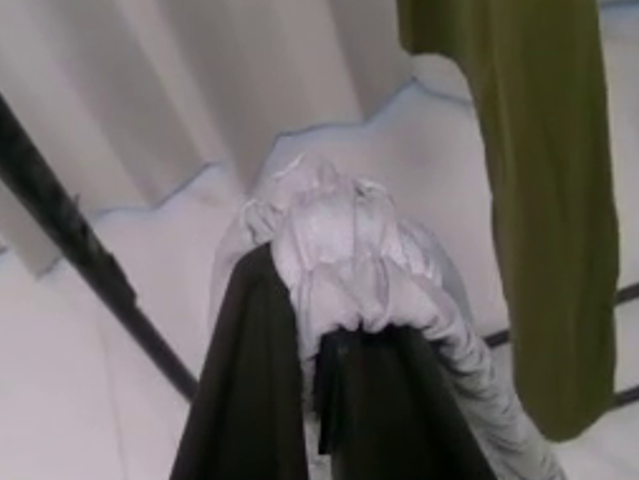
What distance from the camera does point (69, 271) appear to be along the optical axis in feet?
4.75

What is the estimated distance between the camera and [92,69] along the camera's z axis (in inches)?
50.23

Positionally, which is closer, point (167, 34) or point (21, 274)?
point (167, 34)

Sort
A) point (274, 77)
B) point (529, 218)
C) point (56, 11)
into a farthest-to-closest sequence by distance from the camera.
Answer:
point (274, 77), point (56, 11), point (529, 218)

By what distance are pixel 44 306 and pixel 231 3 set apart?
2.002 ft

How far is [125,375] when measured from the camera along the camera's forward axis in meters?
1.29

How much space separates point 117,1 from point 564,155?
3.031ft

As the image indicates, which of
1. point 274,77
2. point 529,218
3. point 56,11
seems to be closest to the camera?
point 529,218

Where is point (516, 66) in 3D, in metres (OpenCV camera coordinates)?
(0.096, -0.085, 0.427)

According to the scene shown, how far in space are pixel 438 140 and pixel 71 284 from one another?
68.7cm

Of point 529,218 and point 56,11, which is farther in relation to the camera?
point 56,11

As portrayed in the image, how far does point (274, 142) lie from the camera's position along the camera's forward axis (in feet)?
4.92

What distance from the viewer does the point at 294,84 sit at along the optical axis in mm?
1437

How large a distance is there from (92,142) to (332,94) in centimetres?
42.1

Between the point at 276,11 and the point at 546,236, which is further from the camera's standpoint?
the point at 276,11

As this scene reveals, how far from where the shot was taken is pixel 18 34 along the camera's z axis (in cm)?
120.1

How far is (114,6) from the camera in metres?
1.23

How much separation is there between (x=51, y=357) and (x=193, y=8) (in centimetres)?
61.5

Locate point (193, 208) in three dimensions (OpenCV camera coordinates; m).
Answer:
(-0.231, -0.056, 1.477)

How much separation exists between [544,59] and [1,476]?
1.11 metres

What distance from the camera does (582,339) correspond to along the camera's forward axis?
607 millimetres

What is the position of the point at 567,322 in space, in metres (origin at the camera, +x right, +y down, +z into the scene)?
(0.168, 0.058, 0.585)

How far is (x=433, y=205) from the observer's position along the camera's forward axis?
136.1 cm
